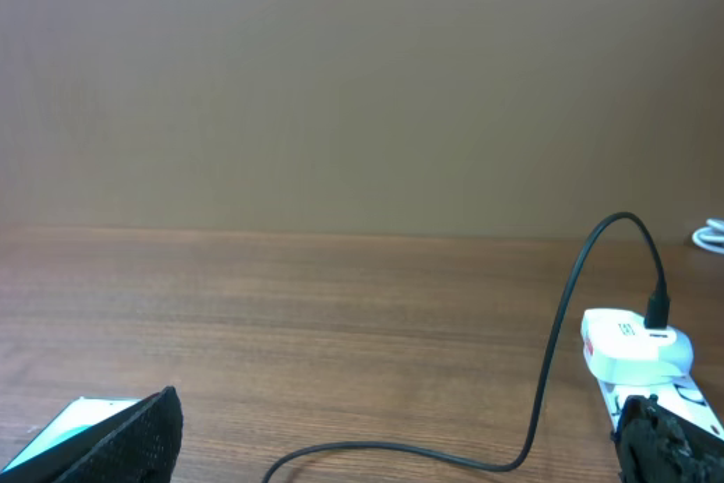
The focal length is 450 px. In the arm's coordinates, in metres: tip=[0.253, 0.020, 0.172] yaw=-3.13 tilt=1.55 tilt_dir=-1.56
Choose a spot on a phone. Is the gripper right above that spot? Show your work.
Phone: at (87, 411)
Going straight down, the gripper lands: below the image
Gap right in the image ≈ -0.239 m
Gap up in the image ≈ 0.179 m
Image right, in the arm's axes = (cos(yaw), sin(yaw)) = (cos(-3.13), sin(-3.13)) = (-1.000, -0.012)
Image up, in the arm's axes = (-sin(yaw), cos(yaw)) = (0.012, -1.000)
Move = gap right · image right + gap up · image up = -0.239 · (-1.000, -0.012) + 0.179 · (0.012, -1.000) = (0.241, -0.176) m
Target = tip + move = (0.253, 0.020) + (0.241, -0.176) = (0.494, -0.156) m
Distance to move = √(0.241² + (-0.176)²) = 0.298 m
Lined up (within 0.02 m)? 0.298 ≥ 0.02, so no
